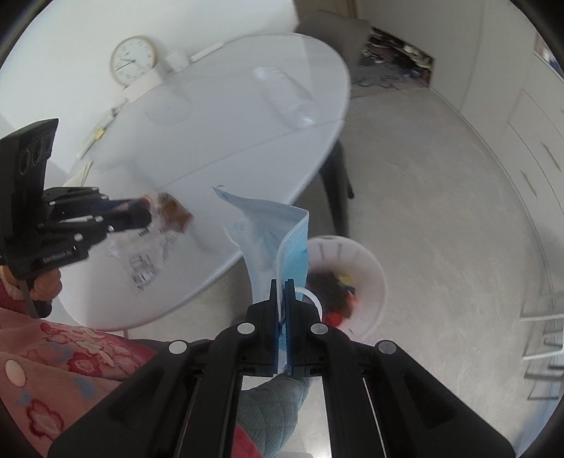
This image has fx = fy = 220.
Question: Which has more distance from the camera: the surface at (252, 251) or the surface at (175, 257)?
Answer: surface at (175, 257)

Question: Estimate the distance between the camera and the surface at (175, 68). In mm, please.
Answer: 619

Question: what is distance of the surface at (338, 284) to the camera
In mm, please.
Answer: 593

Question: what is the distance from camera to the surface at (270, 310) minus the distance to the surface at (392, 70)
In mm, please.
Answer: -1320

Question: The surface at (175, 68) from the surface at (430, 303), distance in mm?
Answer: 1486

